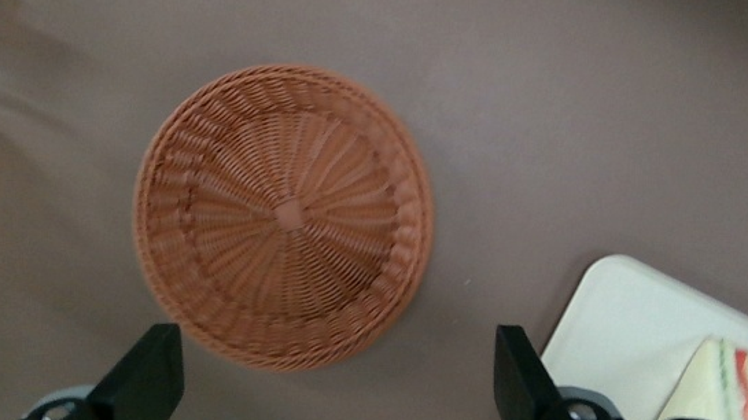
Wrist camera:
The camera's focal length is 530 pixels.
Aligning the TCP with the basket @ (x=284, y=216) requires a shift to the left.
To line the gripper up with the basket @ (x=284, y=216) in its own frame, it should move 8.7 centimetres to the left and 6.9 centimetres down.
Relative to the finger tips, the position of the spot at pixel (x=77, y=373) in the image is lower.
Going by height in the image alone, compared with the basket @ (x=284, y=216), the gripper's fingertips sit lower.
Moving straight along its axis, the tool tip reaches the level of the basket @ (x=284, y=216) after 38.1 centimetres.
